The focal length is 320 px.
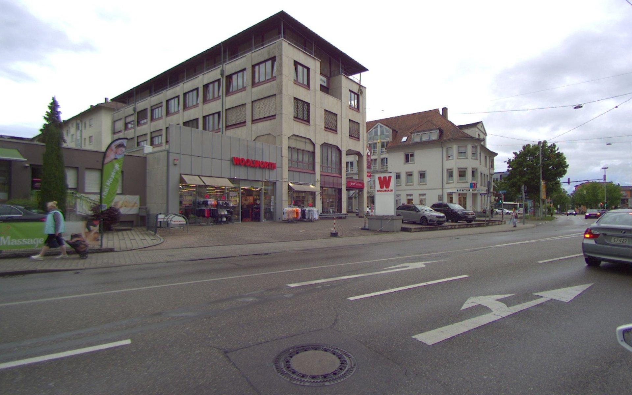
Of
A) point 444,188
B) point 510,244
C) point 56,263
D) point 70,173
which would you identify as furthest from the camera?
point 444,188

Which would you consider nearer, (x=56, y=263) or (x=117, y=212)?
(x=56, y=263)

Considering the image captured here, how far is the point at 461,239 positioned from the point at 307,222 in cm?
1135

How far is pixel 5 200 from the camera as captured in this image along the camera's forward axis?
13.8 meters

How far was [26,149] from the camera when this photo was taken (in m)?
15.6

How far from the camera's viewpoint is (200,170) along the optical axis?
2008 cm

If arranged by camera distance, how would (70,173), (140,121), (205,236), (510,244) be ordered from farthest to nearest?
(140,121) → (70,173) → (205,236) → (510,244)

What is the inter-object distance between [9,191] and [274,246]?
13.2 metres

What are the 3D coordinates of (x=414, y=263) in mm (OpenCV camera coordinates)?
(2346, 1500, 7940)

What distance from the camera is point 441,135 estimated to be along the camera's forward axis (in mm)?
49982

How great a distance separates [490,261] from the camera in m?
8.13

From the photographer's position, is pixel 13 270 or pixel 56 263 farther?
pixel 56 263

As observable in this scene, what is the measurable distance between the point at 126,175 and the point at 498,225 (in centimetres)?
2564

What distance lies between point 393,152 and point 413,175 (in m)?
5.35

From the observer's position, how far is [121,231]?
1560cm

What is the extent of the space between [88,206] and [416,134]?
153ft

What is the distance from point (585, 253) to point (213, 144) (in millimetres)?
19050

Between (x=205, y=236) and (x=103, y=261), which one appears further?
(x=205, y=236)

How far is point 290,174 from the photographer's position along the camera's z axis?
87.4 ft

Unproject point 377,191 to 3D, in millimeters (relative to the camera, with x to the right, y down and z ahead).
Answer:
(3885, -541, 21230)

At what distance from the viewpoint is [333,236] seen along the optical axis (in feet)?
51.6

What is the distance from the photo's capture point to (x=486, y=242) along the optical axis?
12787mm

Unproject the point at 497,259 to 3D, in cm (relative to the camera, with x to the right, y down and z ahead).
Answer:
(464, 149, 836)
